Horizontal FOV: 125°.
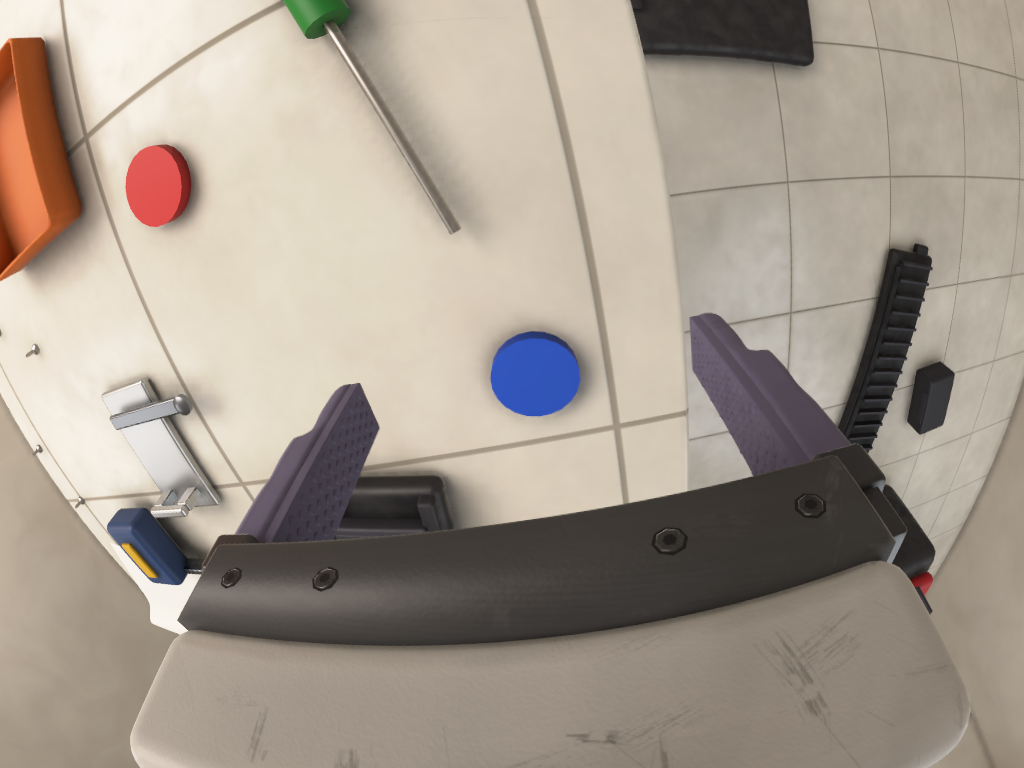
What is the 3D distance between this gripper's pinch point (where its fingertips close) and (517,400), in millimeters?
125

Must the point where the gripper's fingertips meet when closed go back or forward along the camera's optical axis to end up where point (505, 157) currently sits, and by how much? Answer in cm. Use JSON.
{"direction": "forward", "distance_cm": 6.4}

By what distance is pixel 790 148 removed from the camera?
33.43 inches

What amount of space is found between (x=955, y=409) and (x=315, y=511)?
79.46 inches

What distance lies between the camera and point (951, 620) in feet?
5.024

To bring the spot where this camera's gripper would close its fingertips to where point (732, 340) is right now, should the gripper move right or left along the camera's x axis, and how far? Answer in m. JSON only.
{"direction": "right", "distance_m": 0.057}

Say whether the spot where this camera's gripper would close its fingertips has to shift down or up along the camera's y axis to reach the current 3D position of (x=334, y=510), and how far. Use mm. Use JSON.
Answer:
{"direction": "down", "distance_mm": 38}

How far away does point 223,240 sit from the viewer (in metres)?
0.238

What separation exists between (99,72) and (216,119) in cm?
12.1

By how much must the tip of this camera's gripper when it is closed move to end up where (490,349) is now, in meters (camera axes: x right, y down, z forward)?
(-0.017, -0.017, 0.119)

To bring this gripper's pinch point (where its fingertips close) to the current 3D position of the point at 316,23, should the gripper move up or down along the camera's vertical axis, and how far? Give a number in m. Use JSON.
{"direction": "up", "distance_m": 0.168}

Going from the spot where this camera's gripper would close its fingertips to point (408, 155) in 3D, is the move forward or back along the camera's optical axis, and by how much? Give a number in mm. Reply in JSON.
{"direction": "forward", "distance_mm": 50}

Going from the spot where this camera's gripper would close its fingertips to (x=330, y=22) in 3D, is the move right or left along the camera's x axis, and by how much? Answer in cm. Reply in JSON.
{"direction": "left", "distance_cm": 9.2}

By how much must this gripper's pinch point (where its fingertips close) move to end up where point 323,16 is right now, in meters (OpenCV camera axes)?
(-0.092, -0.169, 0.006)

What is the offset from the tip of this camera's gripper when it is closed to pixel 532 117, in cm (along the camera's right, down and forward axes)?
(0.6, -12.9, 5.3)

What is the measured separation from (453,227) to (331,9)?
0.421ft

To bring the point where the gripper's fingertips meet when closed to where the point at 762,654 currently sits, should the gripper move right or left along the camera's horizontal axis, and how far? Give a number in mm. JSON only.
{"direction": "right", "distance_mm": 22}

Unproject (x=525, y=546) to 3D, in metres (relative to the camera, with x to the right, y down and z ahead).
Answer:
(0.002, 0.022, 0.062)

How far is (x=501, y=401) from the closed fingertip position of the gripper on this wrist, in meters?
0.126

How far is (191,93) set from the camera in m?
0.190
